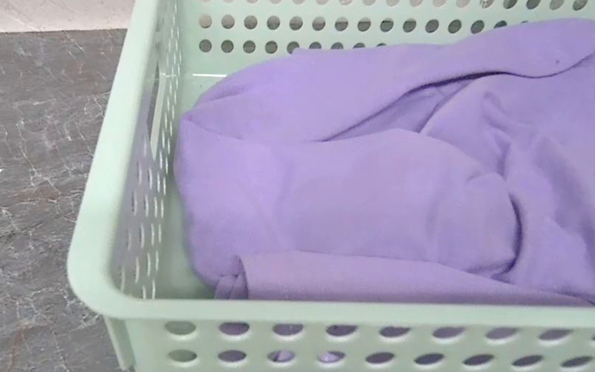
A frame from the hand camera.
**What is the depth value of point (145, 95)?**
Estimated at 18.5 cm.

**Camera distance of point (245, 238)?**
21.7 cm.

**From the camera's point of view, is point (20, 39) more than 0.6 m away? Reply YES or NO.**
NO

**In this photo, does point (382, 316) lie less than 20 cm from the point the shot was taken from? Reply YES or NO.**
YES

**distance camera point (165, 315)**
It's about 11.4 cm away.

